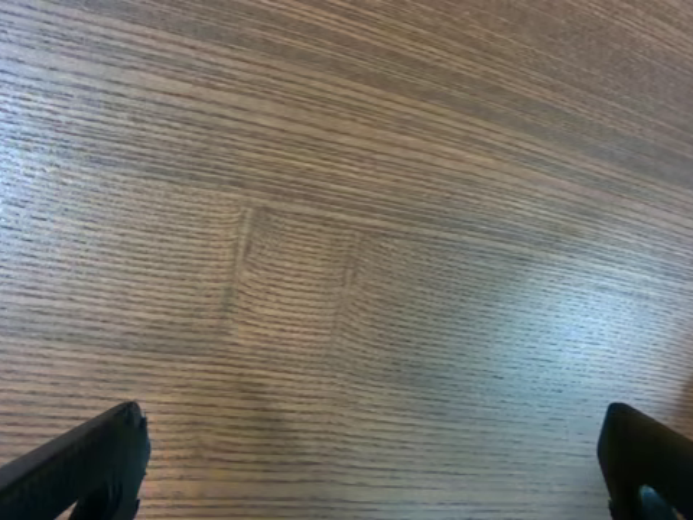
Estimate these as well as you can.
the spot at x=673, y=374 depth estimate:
20 centimetres.
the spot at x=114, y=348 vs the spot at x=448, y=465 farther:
The spot at x=448, y=465.
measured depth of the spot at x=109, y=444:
8 centimetres.
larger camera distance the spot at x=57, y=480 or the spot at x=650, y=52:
The spot at x=650, y=52.
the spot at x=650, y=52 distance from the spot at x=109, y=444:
23 centimetres.
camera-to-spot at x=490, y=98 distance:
17 centimetres.
